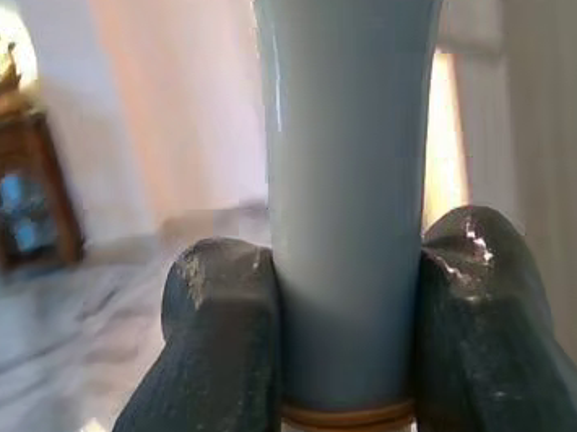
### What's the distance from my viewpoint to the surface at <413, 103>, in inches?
Approximately 3.0in

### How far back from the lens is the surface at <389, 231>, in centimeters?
Approximately 8.0cm

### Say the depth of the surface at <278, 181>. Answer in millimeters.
Approximately 81mm

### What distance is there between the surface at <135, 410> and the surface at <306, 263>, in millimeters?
Approximately 27mm

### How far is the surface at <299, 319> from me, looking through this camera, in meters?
Approximately 0.086m

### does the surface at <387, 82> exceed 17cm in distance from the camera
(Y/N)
N

